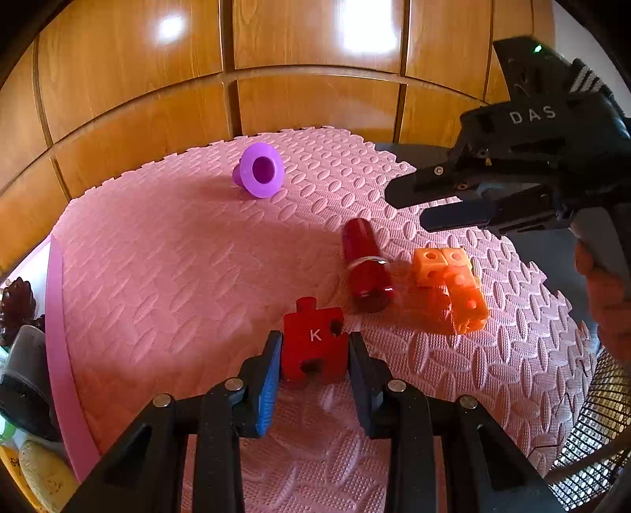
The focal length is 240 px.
- Can you tell how far the point at (155, 156) is from the camera?
[1] 15.8 cm
[2] 34.1 cm
[3] 73.5 cm
- 2
- Depth reading at the point at (369, 203)?
[1] 10.6 cm
[2] 23.2 cm
- 2
- As seen in the photo, which lies farther from the camera: the point at (391, 109) or the point at (517, 242)?
[1] the point at (517, 242)
[2] the point at (391, 109)
- 2
- Give the depth of the point at (312, 340) relative to the camera.
[1] 19.8 cm
[2] 11.3 cm
- 2
- Range to the point at (185, 258)?
[1] 17.3 cm
[2] 76.3 cm
[3] 36.4 cm
- 1
